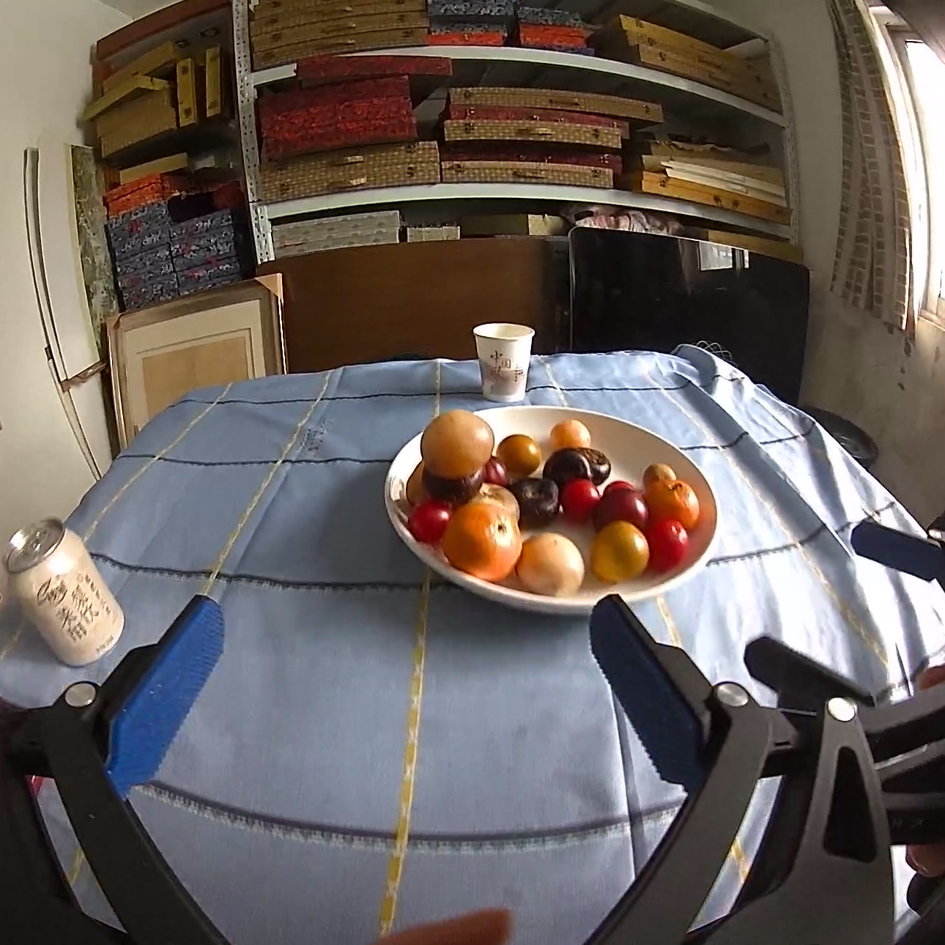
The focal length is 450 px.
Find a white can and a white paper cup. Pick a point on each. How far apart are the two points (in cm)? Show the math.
White can: at (56, 582), depth ≈ 20.5 cm
White paper cup: at (504, 344), depth ≈ 49.2 cm
Offset in the image plane ≈ 38.7 cm
Depth offset = 49.2 - 20.5 = 28.7 cm
Distance = sqrt(offset in the image plane^2 + depth offset^2) = sqrt(38.7^2 + 28.7^2) = 48.2 cm
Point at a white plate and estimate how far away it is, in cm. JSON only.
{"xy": [625, 444], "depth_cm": 38.7}
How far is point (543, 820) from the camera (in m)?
0.154
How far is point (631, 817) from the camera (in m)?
0.145
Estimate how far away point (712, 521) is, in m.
0.264
